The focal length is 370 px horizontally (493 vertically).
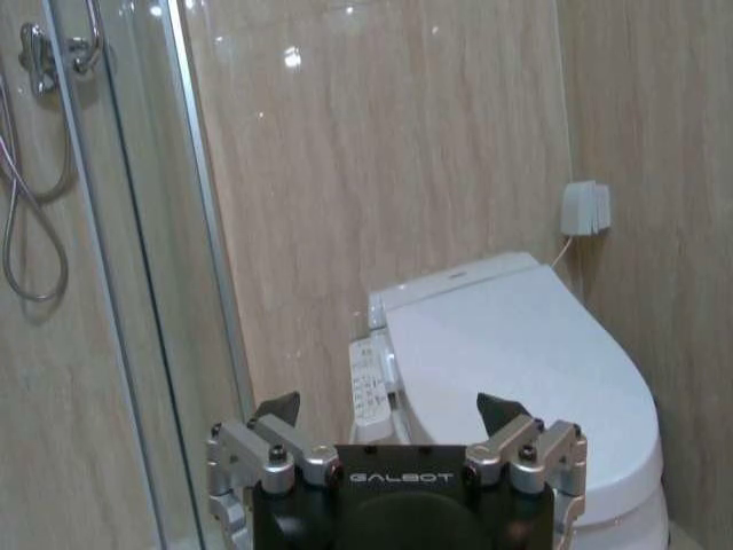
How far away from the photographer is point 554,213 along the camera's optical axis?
1176mm

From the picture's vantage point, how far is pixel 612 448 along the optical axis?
1.568 ft

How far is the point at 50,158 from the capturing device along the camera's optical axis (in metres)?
1.004

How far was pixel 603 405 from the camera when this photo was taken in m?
0.533

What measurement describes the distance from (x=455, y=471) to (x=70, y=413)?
1.287 metres

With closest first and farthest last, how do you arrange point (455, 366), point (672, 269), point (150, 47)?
point (455, 366) → point (672, 269) → point (150, 47)

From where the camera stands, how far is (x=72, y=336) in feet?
3.387

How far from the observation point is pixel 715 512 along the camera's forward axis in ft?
2.767

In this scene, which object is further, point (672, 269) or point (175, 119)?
point (175, 119)

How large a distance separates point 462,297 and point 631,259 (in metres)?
0.539

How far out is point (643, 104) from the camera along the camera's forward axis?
88.9 centimetres

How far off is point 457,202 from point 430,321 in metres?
0.466

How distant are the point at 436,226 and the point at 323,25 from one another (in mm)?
551

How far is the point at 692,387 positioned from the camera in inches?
34.11

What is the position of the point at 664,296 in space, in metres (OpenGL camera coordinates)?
(0.728, -0.032, -0.908)

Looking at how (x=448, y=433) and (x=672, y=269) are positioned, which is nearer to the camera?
(x=448, y=433)

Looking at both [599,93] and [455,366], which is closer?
[455,366]

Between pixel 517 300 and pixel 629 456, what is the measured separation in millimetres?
330

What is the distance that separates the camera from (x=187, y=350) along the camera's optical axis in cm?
106.8

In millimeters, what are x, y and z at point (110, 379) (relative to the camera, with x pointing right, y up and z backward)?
(-742, -215, -1047)

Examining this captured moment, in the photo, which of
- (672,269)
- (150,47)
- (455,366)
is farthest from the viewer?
(150,47)

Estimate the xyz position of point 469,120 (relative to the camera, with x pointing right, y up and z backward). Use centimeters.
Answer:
(30.1, 36.3, -112.9)

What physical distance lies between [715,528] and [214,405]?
50.36 inches
